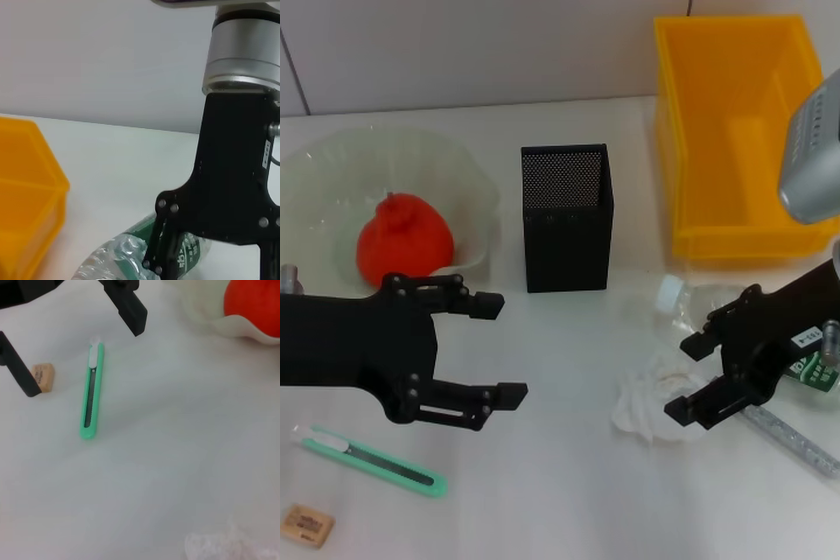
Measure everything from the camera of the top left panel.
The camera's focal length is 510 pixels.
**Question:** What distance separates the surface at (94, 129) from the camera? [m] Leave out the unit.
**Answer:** 0.784

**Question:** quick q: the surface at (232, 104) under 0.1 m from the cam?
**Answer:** No

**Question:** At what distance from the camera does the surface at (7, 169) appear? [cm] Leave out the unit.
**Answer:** 48.0

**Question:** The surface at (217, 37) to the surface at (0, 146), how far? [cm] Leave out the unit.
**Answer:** 24.3

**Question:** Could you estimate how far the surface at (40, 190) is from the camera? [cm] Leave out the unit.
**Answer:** 47.8

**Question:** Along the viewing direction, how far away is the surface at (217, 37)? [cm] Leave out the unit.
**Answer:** 32.0

